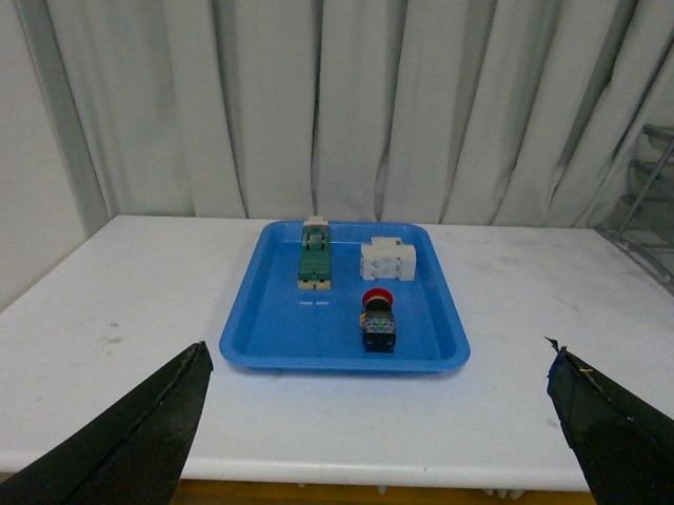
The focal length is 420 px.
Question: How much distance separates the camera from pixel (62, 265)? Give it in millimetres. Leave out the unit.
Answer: 630

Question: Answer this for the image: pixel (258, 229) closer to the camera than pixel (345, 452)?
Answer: No

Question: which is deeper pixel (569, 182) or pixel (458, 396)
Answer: pixel (569, 182)

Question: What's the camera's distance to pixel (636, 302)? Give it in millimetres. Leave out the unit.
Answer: 574

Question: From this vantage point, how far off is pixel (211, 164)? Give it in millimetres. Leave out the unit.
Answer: 693

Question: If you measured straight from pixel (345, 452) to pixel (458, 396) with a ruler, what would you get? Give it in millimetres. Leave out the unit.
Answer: 133

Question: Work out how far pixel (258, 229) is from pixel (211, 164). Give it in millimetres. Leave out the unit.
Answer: 133

